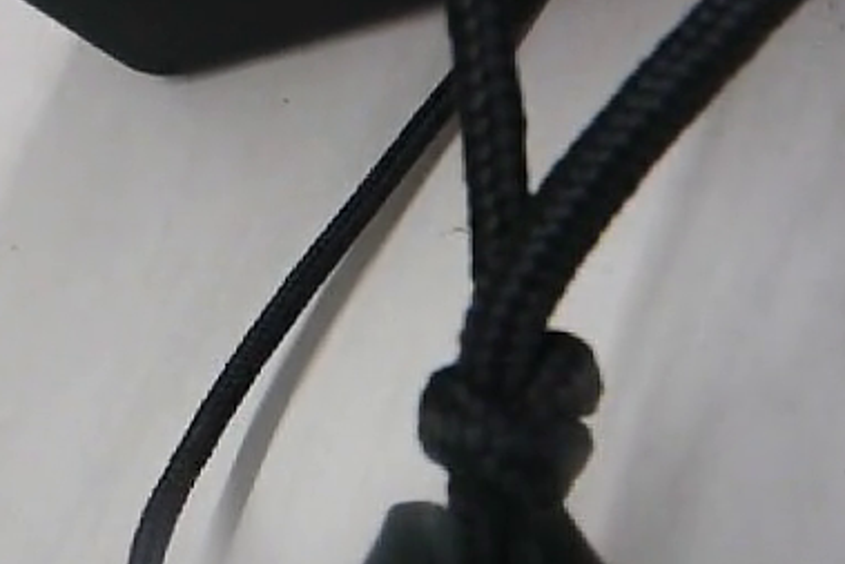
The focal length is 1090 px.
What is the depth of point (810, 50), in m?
0.24
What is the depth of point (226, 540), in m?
0.26
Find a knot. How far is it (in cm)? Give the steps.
Pixel: (520, 444)
Edge pixels: (435, 376), (589, 435)
Apparent span = sqrt((589 - 435)**2 + (435 - 376)**2) = 165 px
Real span ~ 1.9 cm
Depth = focal length * real span / apparent span = 1090 * 1.9 / 165 = 12.6 cm
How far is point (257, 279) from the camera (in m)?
0.27
